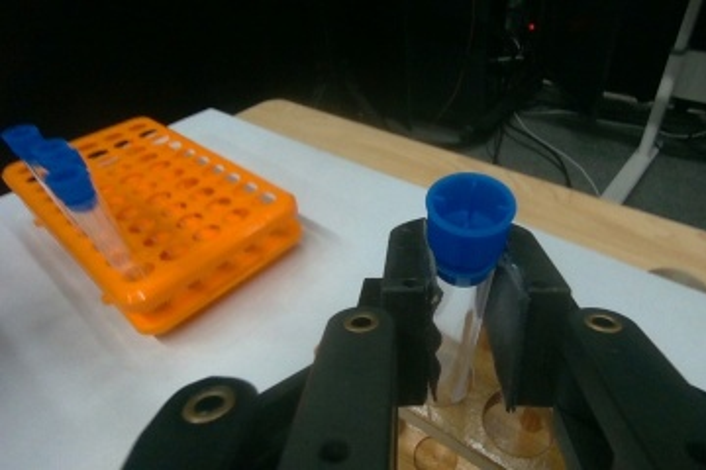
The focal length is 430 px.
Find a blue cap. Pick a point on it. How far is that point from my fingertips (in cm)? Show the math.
Where the fingertips would meet: pixel (448, 259), depth ≈ 11.2 cm
Blue cap: pixel (471, 204), depth ≈ 8.2 cm
Ahead = object depth − fingertip depth = 8.2 − 11.2 = -3.0 cm
Right of the fingertips ≈ 0.2 cm
Down from the fingertips ≈ -1.2 cm
Total distance = √(ahead² + right² + down²) = √((-3.0)² + 0.2² + (-1.2)²) = 3.2 cm
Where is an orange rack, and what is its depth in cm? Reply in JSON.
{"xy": [202, 218], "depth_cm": 28.9}
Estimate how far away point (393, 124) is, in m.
1.603
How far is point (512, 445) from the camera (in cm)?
12.5
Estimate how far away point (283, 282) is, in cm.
30.5
